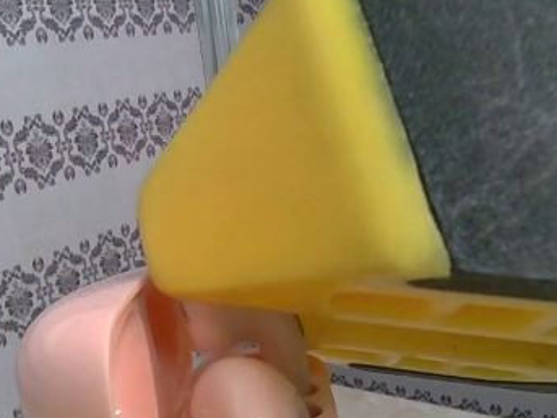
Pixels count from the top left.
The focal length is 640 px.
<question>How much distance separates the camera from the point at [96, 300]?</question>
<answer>approximately 0.070 m</answer>
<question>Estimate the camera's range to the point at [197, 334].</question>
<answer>approximately 0.080 m</answer>
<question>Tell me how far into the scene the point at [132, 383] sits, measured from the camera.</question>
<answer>approximately 0.069 m</answer>
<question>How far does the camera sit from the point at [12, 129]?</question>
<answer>approximately 0.591 m</answer>
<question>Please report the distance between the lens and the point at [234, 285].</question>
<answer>approximately 0.066 m</answer>
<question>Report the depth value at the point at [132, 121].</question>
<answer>approximately 0.718 m</answer>
